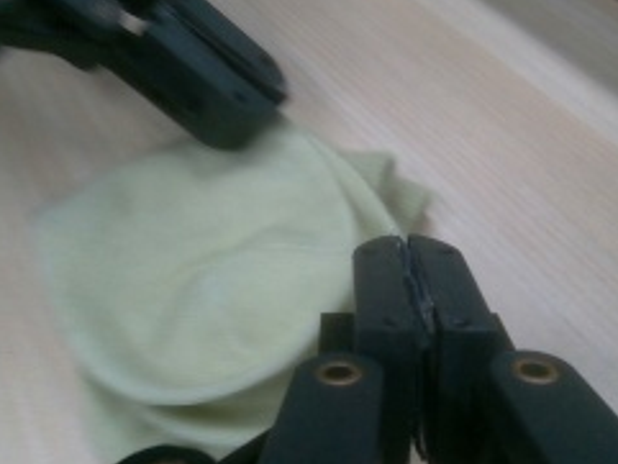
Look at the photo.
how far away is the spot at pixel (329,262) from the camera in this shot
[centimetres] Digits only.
12.4
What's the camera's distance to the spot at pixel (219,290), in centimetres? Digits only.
13.0
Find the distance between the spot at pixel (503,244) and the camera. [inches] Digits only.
5.6
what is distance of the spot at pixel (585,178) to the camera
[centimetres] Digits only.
14.8
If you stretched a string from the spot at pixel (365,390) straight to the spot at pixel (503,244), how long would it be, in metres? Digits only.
0.092
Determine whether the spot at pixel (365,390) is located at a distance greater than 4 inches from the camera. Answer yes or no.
No.
